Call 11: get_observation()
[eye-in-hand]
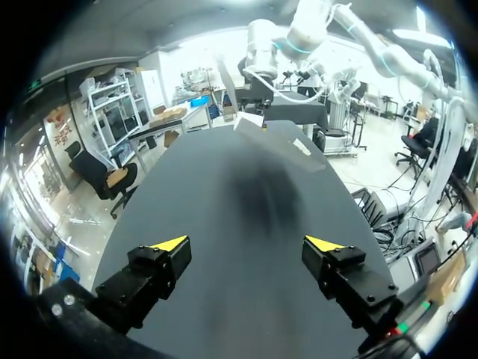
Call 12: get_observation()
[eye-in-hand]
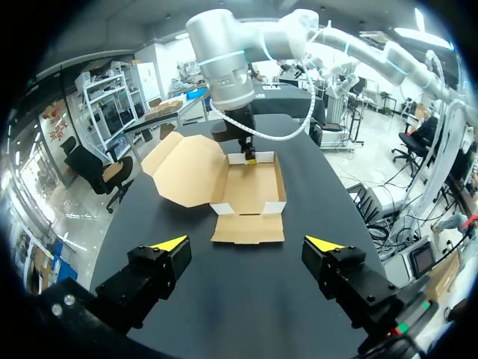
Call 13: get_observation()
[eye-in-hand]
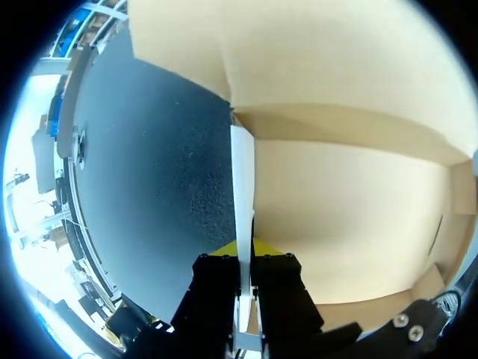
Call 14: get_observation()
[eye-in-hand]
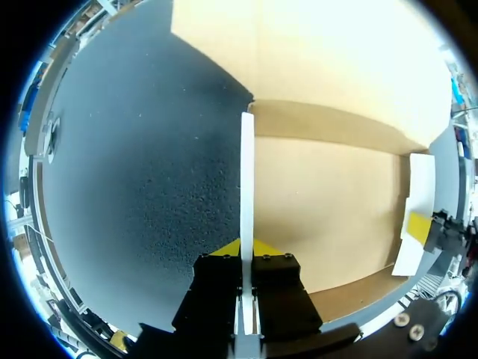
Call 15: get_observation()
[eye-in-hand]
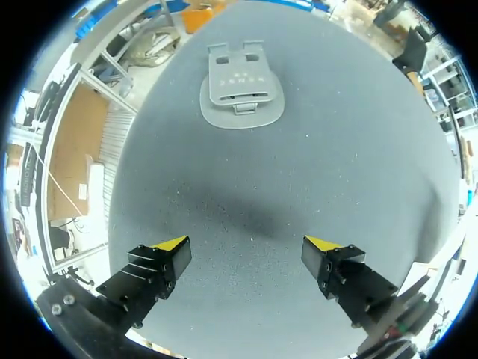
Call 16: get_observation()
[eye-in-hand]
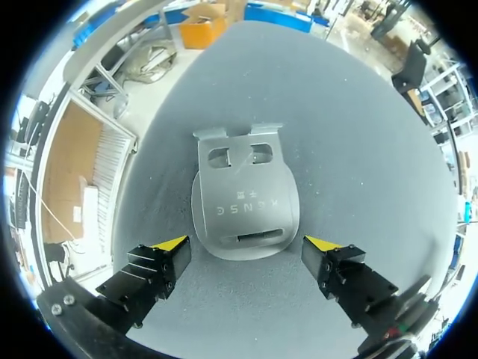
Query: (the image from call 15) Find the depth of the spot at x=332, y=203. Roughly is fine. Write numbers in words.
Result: Fourteen centimetres
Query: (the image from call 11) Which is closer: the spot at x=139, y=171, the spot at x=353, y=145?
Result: The spot at x=353, y=145
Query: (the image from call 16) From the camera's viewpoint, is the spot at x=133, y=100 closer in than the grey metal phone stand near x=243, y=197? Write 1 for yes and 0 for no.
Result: 0
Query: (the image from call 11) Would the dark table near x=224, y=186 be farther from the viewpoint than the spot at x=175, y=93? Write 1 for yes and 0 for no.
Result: 0
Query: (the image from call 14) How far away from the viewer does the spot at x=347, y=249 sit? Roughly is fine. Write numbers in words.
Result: Twelve centimetres
